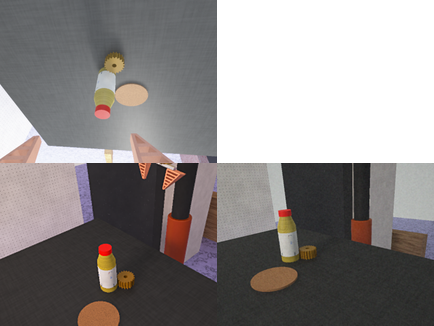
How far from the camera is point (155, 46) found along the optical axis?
1.016 feet

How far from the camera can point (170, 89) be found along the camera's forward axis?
0.39 meters

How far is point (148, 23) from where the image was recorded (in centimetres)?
27.8

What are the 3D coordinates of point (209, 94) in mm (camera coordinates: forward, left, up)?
(394, -269, -34)

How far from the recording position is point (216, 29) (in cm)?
27.8

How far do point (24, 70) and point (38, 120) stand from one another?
25.8cm

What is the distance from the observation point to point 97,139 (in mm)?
621

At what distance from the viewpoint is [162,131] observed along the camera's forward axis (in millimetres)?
538

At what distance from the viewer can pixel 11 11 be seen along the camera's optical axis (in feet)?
0.91

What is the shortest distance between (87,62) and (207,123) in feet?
1.45

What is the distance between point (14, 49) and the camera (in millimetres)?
339

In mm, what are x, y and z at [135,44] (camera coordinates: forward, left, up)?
(309, -59, 81)

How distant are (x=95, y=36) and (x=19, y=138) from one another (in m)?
0.71

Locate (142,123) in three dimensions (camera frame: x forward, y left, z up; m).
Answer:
(0.514, -0.119, -0.150)

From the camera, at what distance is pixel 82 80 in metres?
0.39
